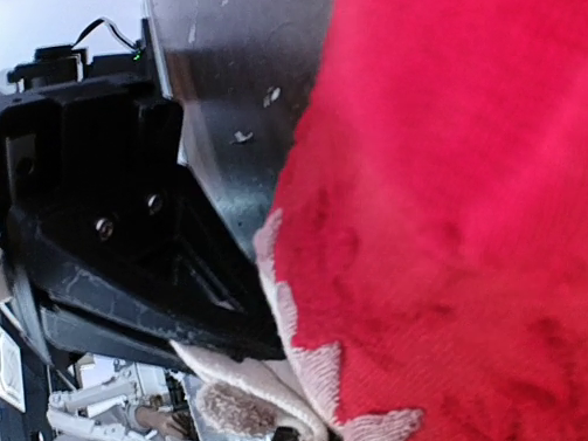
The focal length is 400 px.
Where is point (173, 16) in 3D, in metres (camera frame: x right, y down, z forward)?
(-0.094, -0.156, 0.269)

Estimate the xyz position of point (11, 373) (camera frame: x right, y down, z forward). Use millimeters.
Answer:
(-2223, 1186, 2408)

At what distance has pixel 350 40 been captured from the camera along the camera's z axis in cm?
6.8

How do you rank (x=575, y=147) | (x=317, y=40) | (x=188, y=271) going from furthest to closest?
(x=188, y=271)
(x=317, y=40)
(x=575, y=147)

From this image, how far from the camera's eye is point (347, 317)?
0.221ft

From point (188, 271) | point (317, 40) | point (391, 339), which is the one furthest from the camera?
point (188, 271)

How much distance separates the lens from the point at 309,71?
0.302 feet

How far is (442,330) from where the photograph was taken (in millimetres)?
56

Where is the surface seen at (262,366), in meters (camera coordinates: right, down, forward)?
(-0.008, 0.037, 0.096)

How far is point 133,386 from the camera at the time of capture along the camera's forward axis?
884mm

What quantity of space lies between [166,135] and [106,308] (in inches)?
2.48

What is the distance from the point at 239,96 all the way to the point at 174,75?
0.162 metres

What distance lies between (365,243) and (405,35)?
0.117 ft

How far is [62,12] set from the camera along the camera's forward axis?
488 mm

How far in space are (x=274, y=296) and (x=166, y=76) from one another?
298 mm

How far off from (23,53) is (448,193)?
0.718 metres

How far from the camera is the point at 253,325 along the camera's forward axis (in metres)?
0.103

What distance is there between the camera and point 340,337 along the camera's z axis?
0.220ft

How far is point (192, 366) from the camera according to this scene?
100 mm

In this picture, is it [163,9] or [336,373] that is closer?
[336,373]

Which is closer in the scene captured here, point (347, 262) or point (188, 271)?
point (347, 262)

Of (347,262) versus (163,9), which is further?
(163,9)
